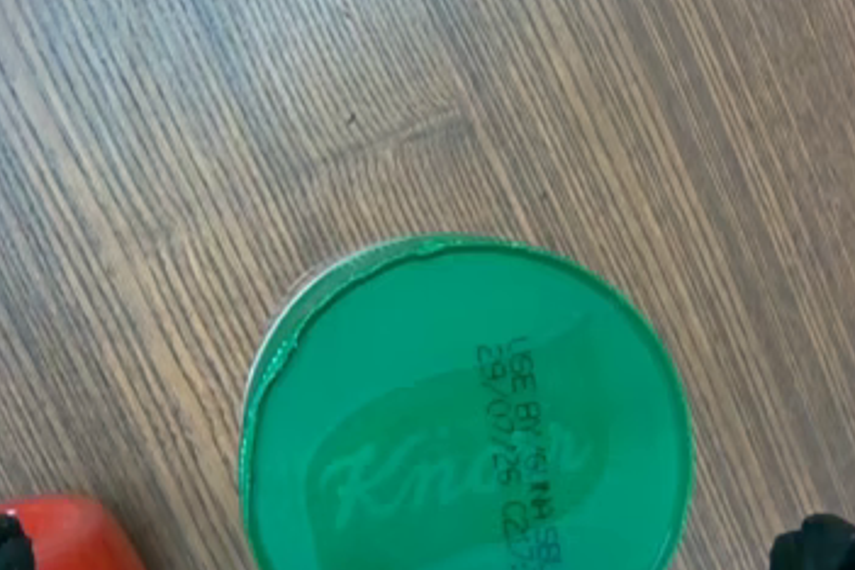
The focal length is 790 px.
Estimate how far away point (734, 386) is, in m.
0.213
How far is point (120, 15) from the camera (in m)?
0.184
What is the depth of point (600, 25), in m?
0.204
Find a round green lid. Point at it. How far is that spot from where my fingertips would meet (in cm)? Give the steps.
Where the fingertips would meet: at (407, 561), depth ≈ 9.5 cm
Round green lid: at (471, 466), depth ≈ 11.3 cm
Forward = object depth − fingertip depth = 11.3 − 9.5 = 1.8 cm
Right of the fingertips ≈ 0.9 cm
Down from the fingertips ≈ -0.7 cm
Distance = √(forward² + right² + down²) = √(1.8² + 0.9² + (-0.7)²) = 2.1 cm
